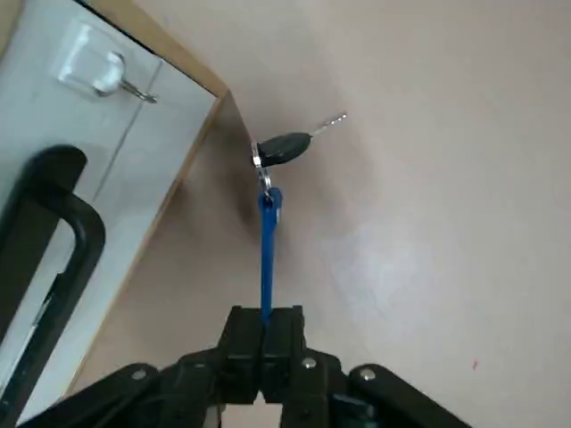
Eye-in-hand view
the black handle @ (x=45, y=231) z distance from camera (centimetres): 16
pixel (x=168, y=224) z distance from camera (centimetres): 32
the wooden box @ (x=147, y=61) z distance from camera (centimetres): 17
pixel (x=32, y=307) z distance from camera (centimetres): 19
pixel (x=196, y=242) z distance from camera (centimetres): 32
